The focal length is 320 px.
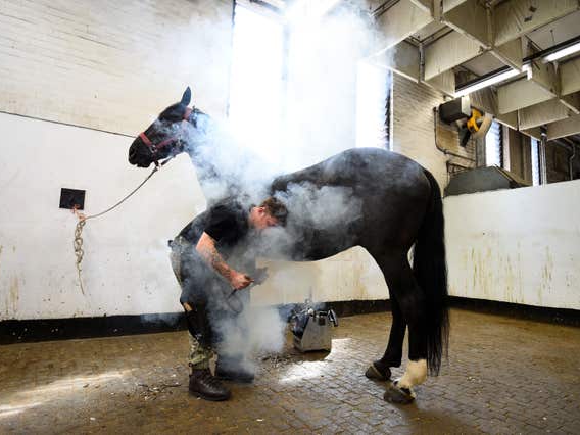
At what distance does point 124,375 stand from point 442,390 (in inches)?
73.6

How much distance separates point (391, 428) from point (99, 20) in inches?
155

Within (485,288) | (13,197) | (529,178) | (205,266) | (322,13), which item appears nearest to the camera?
(205,266)

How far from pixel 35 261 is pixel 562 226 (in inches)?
225

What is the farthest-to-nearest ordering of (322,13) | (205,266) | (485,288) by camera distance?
(485,288)
(322,13)
(205,266)

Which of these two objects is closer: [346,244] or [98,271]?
[346,244]

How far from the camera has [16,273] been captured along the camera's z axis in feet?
8.70

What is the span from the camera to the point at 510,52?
14.0 feet

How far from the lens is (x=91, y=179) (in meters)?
2.96

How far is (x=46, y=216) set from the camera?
2768mm

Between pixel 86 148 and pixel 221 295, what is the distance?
217 cm

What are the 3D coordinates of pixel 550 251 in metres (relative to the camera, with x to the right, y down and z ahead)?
(3.40, 0.45, 4.04)

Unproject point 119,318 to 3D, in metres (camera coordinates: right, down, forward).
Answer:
(-1.52, 0.90, 2.95)

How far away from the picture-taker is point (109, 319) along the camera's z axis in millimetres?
2909

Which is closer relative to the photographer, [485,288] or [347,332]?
[347,332]

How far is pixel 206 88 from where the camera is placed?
138 inches

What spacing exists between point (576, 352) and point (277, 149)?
10.9 feet

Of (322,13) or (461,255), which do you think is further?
(461,255)

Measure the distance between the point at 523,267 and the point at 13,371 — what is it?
17.7ft

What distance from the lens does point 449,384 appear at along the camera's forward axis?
185cm

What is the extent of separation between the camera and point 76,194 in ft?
9.46

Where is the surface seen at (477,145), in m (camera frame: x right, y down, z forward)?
(3.76, -1.44, 6.27)

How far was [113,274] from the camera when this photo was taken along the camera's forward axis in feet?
9.74
